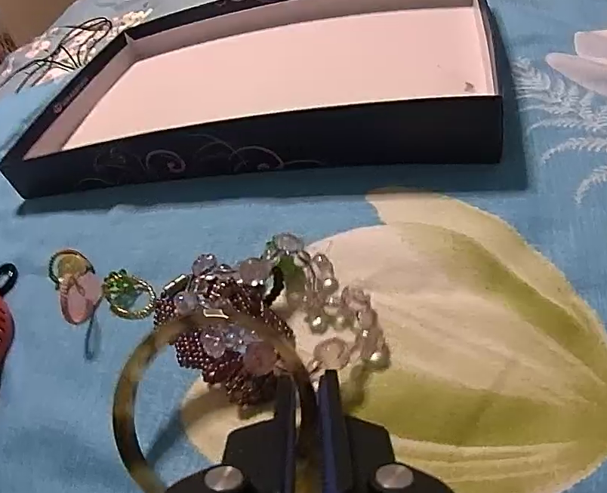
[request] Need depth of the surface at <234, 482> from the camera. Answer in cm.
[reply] 7.2
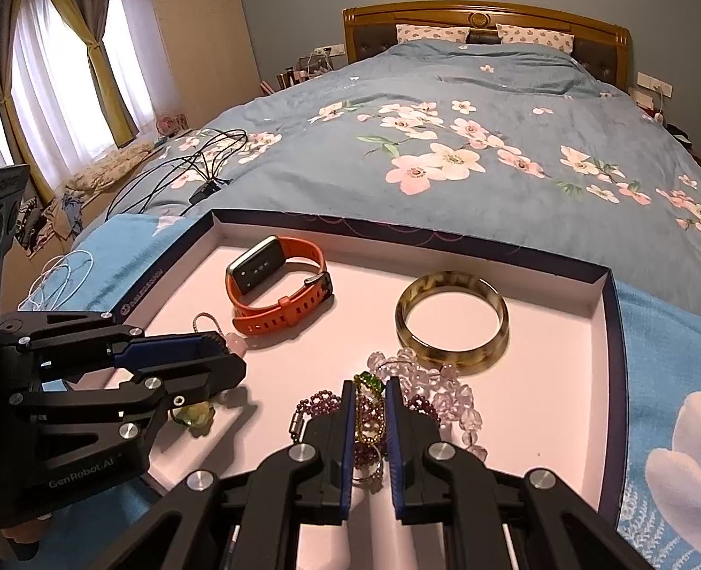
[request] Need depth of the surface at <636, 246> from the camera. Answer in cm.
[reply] 29.4
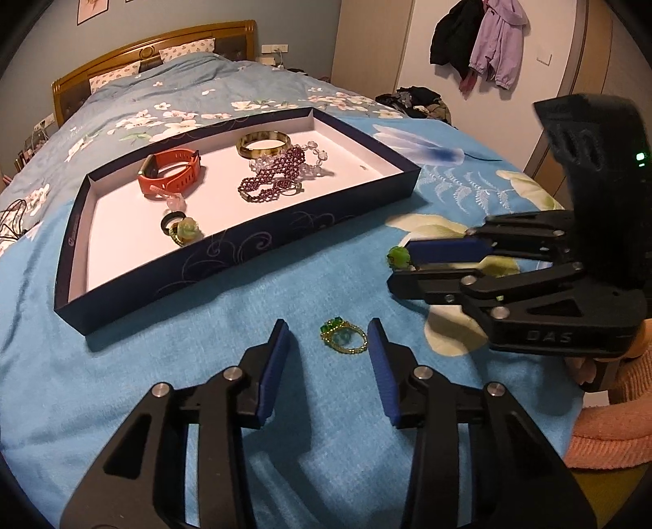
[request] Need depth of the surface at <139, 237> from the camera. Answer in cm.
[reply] 15.5
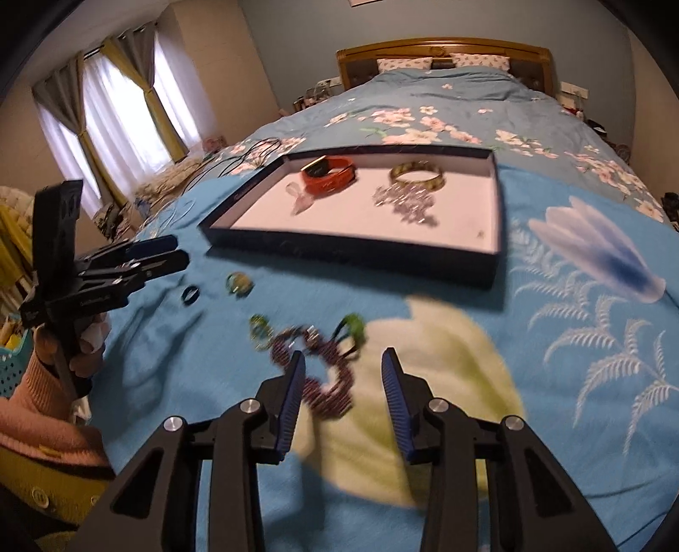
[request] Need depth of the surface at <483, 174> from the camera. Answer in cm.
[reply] 24.1
